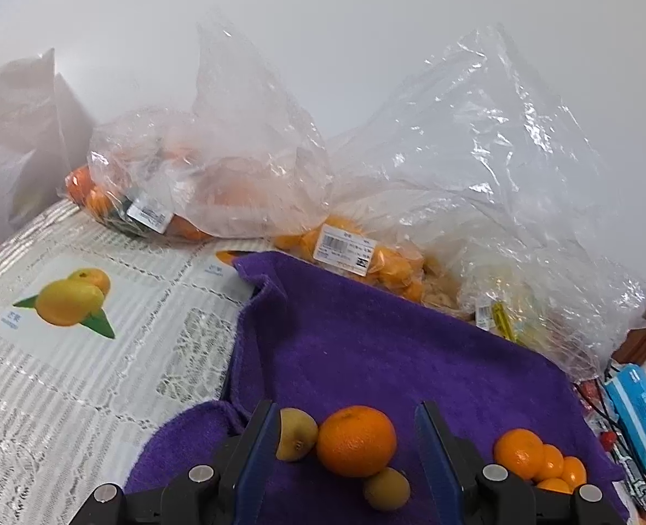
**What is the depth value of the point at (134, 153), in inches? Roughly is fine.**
9 in.

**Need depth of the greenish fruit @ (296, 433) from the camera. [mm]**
Roughly 148 mm.

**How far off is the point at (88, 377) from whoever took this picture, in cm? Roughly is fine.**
15 cm from the camera.

